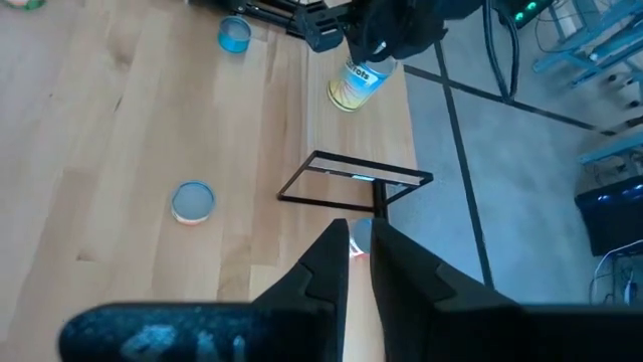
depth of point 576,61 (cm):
307.5
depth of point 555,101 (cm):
303.2
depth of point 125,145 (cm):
51.2
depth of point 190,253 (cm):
49.2
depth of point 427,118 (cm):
218.3
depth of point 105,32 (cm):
56.8
